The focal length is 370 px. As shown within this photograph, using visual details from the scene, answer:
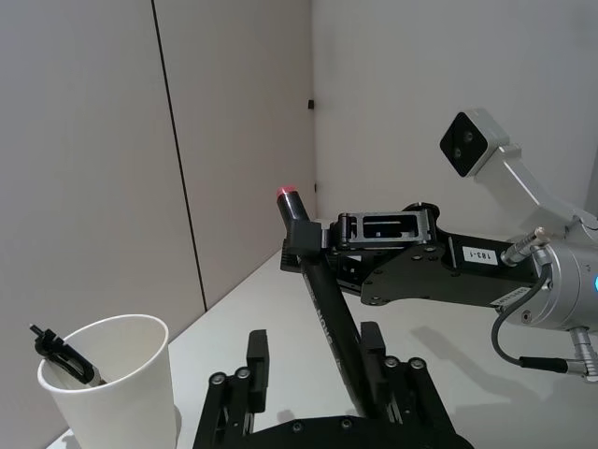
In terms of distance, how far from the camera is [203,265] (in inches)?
19.55

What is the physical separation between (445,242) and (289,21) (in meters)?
0.56

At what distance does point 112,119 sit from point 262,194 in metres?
0.29

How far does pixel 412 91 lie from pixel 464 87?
0.09 metres

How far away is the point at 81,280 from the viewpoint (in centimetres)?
33.9

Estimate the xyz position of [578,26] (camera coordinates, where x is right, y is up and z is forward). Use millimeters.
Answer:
(420, 291, 552)

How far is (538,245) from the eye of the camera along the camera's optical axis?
0.20m

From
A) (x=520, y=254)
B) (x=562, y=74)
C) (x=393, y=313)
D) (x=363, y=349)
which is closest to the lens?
(x=363, y=349)

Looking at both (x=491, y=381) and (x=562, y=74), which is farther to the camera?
(x=562, y=74)

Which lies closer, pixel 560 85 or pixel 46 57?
pixel 46 57

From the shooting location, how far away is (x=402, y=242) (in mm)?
184

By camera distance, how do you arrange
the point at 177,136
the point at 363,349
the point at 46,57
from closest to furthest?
the point at 363,349
the point at 46,57
the point at 177,136

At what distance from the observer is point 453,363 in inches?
16.07

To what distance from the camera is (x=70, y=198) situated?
323 millimetres

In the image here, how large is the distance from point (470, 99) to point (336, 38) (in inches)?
10.55

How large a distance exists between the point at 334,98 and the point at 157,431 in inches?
24.81

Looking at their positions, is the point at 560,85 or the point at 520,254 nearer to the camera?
the point at 520,254

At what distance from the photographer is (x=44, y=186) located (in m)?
0.30

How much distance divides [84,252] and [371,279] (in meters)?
0.27

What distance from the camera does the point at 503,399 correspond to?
0.36 metres

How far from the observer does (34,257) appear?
29.9 centimetres

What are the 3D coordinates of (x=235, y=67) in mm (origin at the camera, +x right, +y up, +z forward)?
(-91, 212, 513)

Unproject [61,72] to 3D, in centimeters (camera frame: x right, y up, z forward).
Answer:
(-20.1, 12.3, 30.5)
